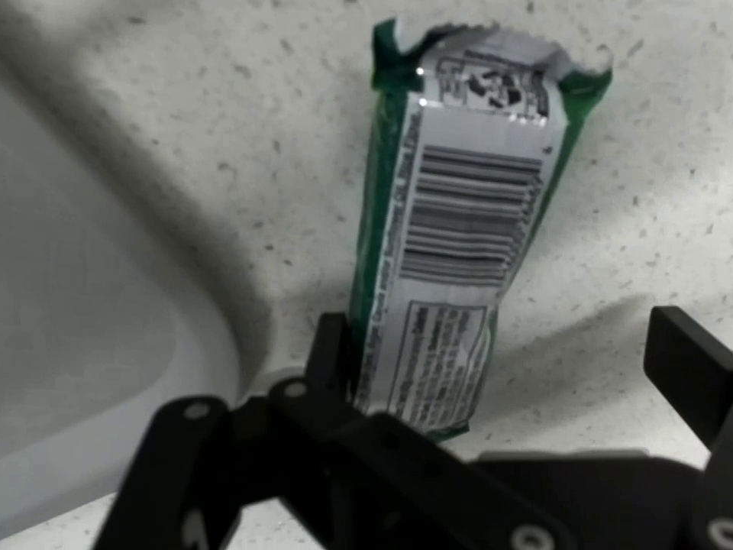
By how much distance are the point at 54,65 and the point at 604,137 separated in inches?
4.91

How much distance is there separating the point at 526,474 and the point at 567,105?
2.79 inches

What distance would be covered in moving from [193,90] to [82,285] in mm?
64

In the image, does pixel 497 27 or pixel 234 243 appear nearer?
pixel 497 27

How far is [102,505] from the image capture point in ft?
0.720

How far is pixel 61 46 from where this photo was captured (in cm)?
11.8

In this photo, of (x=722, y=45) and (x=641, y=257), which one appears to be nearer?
(x=722, y=45)

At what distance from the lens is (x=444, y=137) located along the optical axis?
10.7 cm

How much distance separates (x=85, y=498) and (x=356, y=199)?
5.28 inches

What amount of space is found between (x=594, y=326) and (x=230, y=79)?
127 millimetres

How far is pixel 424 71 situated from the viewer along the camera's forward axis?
104 millimetres

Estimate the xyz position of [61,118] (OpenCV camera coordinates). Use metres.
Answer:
(-0.068, -0.035, 0.127)

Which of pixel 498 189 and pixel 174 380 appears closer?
pixel 498 189

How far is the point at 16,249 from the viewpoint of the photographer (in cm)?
14.5

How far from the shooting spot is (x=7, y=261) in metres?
0.147

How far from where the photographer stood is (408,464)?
0.274 ft

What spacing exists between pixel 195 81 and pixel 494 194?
6.9cm

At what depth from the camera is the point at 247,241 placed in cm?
14.8

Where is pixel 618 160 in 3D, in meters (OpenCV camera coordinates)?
(0.063, -0.029, 0.137)

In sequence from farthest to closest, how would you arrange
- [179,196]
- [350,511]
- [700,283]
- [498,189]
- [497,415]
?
[497,415]
[700,283]
[179,196]
[498,189]
[350,511]

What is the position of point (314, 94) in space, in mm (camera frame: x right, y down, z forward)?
(-12, -41, 125)

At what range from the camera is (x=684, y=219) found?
149mm

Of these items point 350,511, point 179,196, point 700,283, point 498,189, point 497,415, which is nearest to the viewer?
point 350,511
